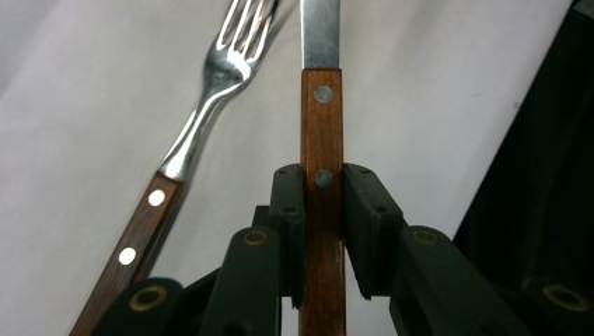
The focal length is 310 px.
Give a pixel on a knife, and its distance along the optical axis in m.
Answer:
(322, 133), 0.087 m

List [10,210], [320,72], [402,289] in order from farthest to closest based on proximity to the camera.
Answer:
1. [10,210]
2. [320,72]
3. [402,289]

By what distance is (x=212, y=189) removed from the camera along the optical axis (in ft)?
0.462

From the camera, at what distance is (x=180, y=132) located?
14.1 centimetres

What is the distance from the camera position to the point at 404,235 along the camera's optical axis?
0.068 meters

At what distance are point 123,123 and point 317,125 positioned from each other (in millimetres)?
100

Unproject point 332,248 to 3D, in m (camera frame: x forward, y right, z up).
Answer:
(0.087, 0.010, -0.023)

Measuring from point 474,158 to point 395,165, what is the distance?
4.2 cm

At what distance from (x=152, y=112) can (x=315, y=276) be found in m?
0.106

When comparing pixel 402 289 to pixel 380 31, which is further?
pixel 380 31

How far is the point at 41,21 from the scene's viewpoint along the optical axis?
13.8 centimetres

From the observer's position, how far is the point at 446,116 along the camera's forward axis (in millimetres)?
154

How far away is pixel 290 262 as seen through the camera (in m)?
0.071

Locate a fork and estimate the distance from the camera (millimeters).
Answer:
(209, 91), 141 millimeters

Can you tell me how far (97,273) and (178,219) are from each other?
0.042m

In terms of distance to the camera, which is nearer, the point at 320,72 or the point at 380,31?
the point at 320,72

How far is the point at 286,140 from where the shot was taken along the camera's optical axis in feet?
0.478

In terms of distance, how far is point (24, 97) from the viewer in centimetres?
13.5

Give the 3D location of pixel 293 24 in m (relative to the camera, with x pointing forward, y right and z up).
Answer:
(0.149, -0.002, 0.071)
